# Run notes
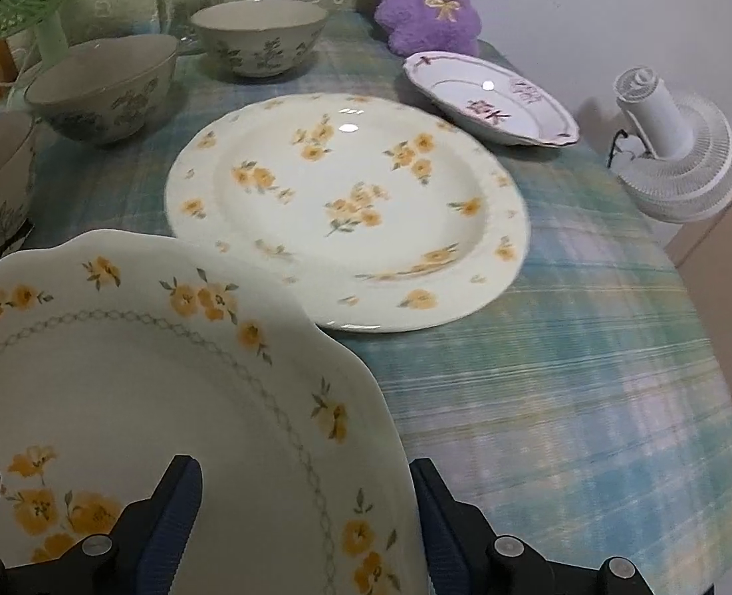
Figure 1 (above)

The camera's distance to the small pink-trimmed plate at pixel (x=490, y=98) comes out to 0.39 metres.
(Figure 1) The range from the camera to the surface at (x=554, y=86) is 0.65 metres.
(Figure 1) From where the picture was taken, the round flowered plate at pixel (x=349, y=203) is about 0.25 metres away.
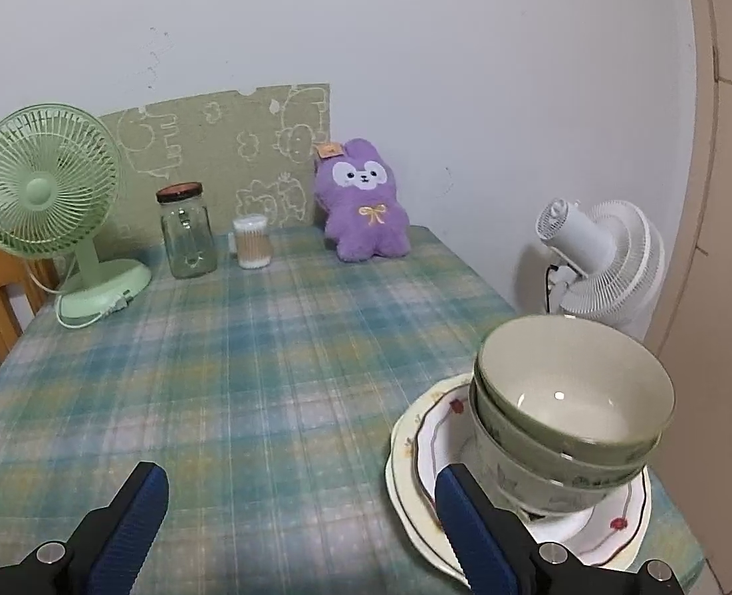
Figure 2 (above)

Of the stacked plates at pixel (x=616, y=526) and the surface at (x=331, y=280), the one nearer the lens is the stacked plates at pixel (x=616, y=526).
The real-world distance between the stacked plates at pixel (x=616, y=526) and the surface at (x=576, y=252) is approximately 0.62 metres.
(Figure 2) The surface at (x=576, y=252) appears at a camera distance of 0.72 metres.
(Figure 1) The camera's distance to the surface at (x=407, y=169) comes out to 0.27 metres.
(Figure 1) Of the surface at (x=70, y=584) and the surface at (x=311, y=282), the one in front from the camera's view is the surface at (x=70, y=584).
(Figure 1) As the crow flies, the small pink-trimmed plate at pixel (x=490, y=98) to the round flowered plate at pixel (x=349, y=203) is 0.25 metres.
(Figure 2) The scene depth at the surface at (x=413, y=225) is 0.80 metres.
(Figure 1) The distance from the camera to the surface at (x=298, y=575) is 0.10 metres.
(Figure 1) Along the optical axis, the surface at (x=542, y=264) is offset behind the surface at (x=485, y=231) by 0.04 metres.
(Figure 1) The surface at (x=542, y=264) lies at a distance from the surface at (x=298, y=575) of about 0.23 metres.
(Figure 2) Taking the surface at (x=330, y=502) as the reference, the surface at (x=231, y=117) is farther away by 0.36 metres.
